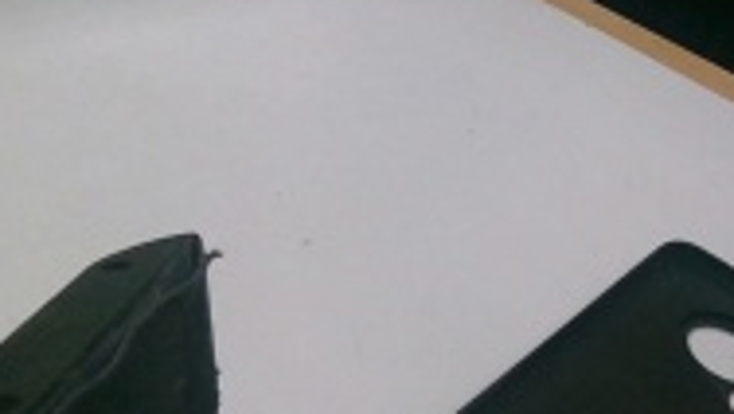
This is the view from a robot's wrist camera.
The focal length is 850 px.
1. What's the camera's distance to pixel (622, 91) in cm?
The picture puts pixel (622, 91) at a depth of 43.5 centimetres.
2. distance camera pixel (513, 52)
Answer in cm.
The picture puts pixel (513, 52) at a depth of 44.7 centimetres.
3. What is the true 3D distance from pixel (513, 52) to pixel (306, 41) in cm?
The distance from pixel (513, 52) to pixel (306, 41) is 11.3 centimetres.
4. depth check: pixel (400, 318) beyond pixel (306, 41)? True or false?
false
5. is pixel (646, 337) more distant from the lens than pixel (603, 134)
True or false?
false
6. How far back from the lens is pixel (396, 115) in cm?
Pixel (396, 115) appears at a camera distance of 36.7 centimetres.
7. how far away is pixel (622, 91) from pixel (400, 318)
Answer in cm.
Between pixel (400, 318) and pixel (622, 91), the distance is 23.1 centimetres.
